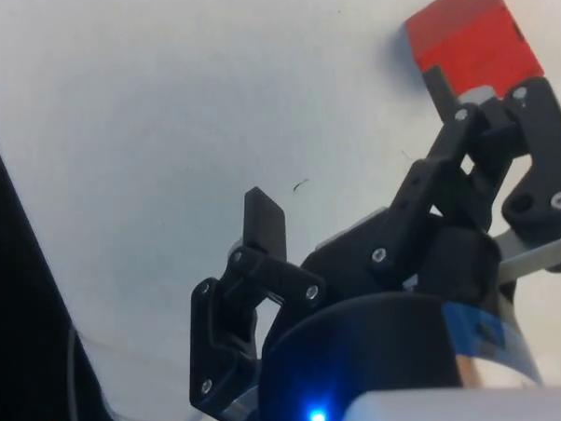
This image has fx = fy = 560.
quick check: the cube seen at [472, 38] or the surface at [167, 86] closer to cam? the cube seen at [472, 38]
Is the camera more than 300 mm away from the surface at [287, 195]? yes
Depth-wise, the surface at [142, 361] or the surface at [6, 280]: which comes first? the surface at [142, 361]
Say the depth of the surface at [188, 140]. (Unit: mm) 407 mm
